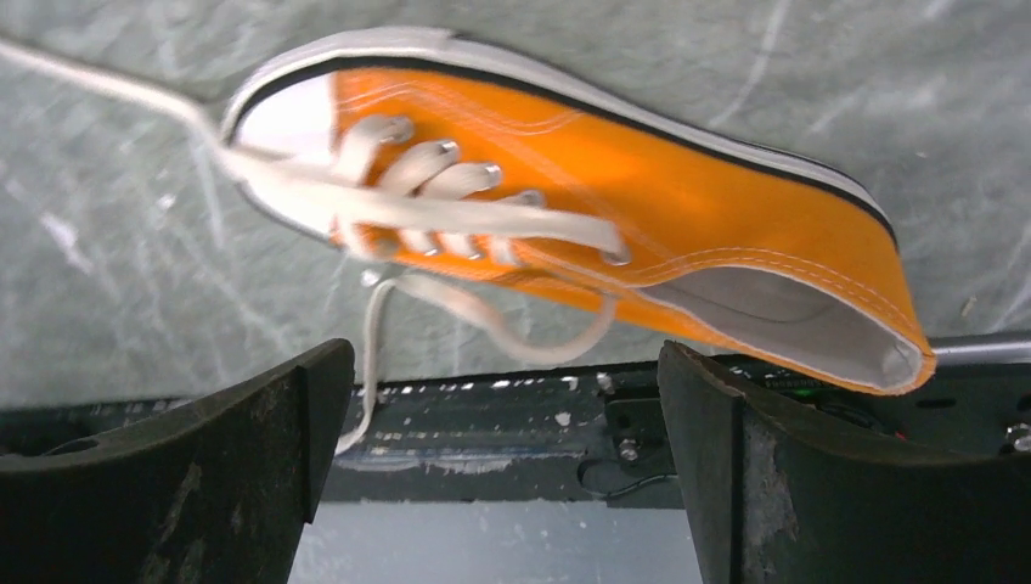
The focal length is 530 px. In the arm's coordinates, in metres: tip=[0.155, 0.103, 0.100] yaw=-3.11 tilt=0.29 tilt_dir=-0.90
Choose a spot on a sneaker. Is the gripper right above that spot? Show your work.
Sneaker: pixel (705, 207)
Going straight down, the gripper lands at: (531, 269)
Gap right in the picture ≈ 0.055 m
Gap up in the picture ≈ 0.024 m
Picture right, in the arm's axes = (cos(yaw), sin(yaw)) = (cos(-3.11), sin(-3.11)) = (-1.000, -0.032)
Picture up, in the arm's axes = (-sin(yaw), cos(yaw)) = (0.032, -1.000)
Move = gap right × picture right + gap up × picture up = 0.055 × (-1.000, -0.032) + 0.024 × (0.032, -1.000) = (-0.054, -0.026) m
New position = tip + move = (0.155, 0.103) + (-0.054, -0.026) = (0.101, 0.077) m
Distance to move = √((-0.054)² + (-0.026)²) = 0.060 m
Lined up (within 0.02 m)? 0.060 ≥ 0.02, so no
